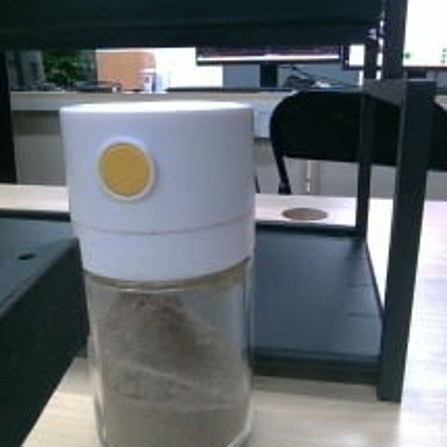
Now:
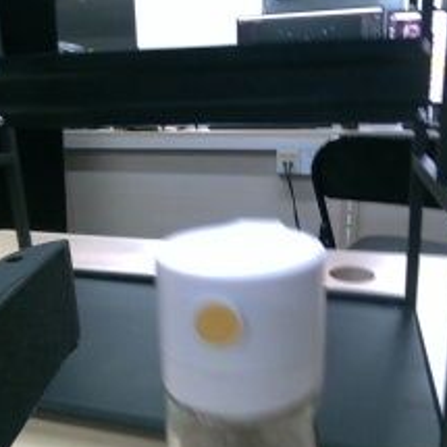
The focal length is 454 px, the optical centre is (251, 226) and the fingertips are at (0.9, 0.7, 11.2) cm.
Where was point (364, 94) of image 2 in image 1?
[314, 12]
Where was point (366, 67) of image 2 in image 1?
out of view
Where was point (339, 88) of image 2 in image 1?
[288, 5]
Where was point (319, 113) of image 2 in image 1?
[266, 32]
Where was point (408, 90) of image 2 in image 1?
[360, 7]
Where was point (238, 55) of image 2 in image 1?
out of view
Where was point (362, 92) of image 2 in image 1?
[312, 10]
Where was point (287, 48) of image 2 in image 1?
out of view
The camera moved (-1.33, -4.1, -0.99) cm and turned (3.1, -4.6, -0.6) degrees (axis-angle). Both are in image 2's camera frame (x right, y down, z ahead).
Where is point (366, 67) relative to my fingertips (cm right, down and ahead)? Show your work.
Match in image 1: out of view, so can't triangulate
Depth: about 32.2 cm
Right of the camera = (x - centre x) * depth / focal length = (366 - 251) * 32.2 / 454 = 8.2 cm
Down from the camera = (y - centre y) * depth / focal length = (67 - 226) * 32.2 / 454 = -11.3 cm
Offset = (right, down, depth) - fingertips = (8.2, -11.3, 32.2) - (0.9, 0.7, 11.2) = (7.3, -12.0, 21.0) cm
Would closing now pinch that exact spot? no
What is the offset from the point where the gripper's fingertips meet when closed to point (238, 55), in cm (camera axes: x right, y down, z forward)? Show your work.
Match in image 1: out of view, so can't triangulate
Depth: about 34.2 cm
Right of the camera = (x - centre x) * depth / focal length = (238 - 251) * 34.2 / 454 = -1.0 cm
Down from the camera = (y - centre y) * depth / focal length = (55 - 226) * 34.2 / 454 = -12.9 cm
Offset = (right, down, depth) - fingertips = (-1.0, -12.9, 34.2) - (0.9, 0.7, 11.2) = (-1.9, -13.6, 23.0) cm
Would closing now pinch that exact spot? no
